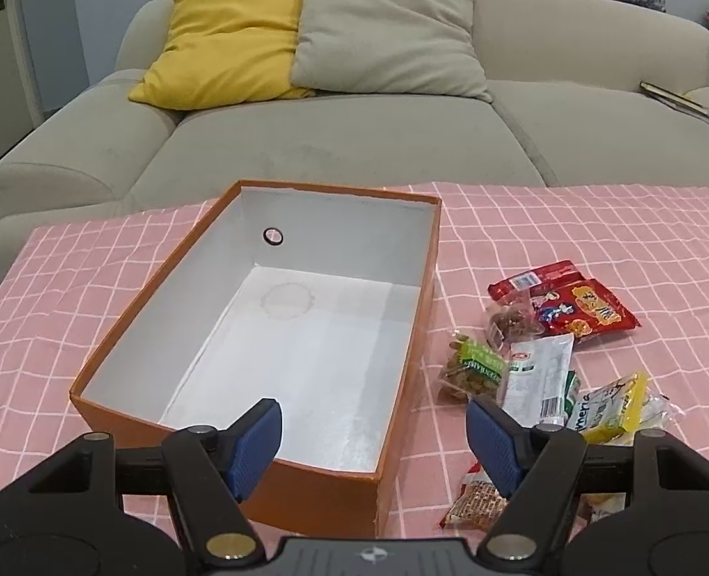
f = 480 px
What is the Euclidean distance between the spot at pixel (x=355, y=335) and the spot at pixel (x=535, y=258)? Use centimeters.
It comes to 24.9cm.
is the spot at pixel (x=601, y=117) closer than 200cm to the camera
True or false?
True
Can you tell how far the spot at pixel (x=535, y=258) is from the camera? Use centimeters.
Maybe 55.1cm.
